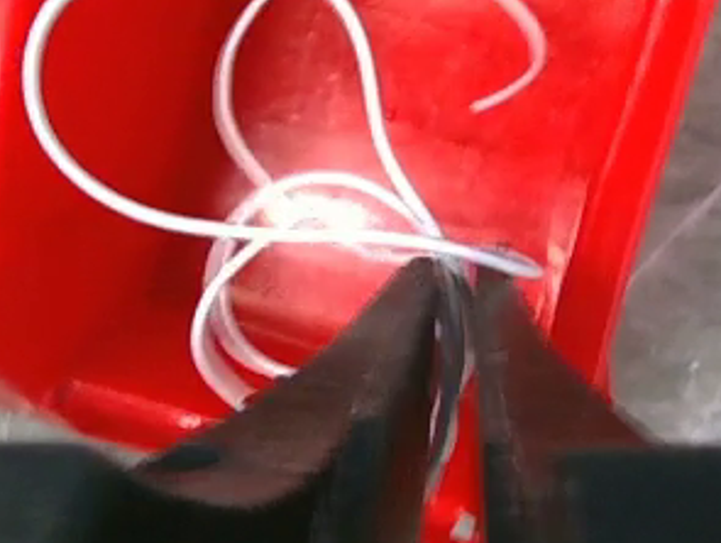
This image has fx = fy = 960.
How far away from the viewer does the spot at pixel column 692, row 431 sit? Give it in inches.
9.3 inches.
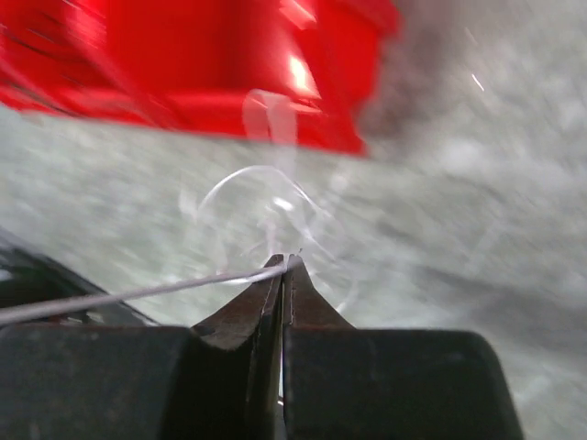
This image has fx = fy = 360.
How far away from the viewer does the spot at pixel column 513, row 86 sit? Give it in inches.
5.2 inches.
